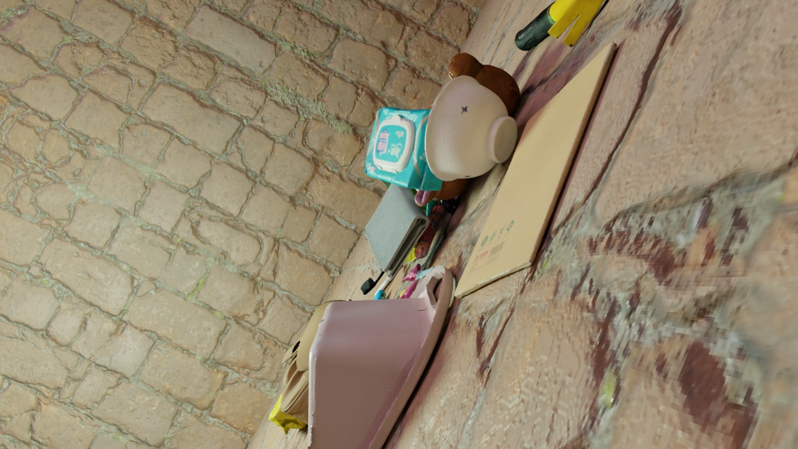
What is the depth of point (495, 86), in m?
0.68
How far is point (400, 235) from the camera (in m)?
0.77
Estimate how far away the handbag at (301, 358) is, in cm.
94.6
